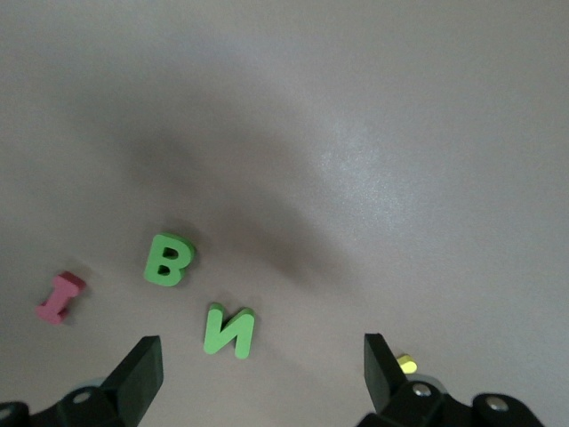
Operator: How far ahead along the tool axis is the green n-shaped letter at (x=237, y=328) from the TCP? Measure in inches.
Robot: Around 2.1 inches.
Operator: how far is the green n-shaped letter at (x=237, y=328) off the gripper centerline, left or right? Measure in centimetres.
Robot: 2.0 centimetres to the left.
